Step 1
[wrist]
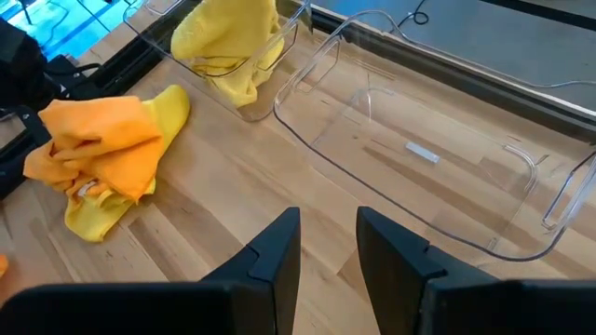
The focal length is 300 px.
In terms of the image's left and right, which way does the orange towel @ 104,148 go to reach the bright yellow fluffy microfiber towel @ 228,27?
right
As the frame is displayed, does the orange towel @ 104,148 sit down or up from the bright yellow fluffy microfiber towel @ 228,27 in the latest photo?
down
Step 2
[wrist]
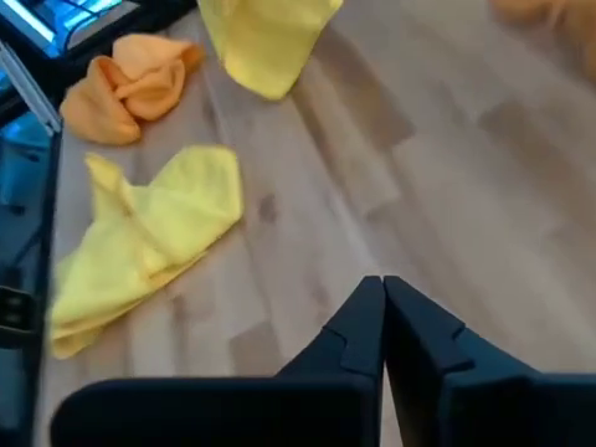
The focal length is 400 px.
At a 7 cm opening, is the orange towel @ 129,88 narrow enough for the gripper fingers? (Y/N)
N
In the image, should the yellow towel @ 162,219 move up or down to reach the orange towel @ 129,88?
up
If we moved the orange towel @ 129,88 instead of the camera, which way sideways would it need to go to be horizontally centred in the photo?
right
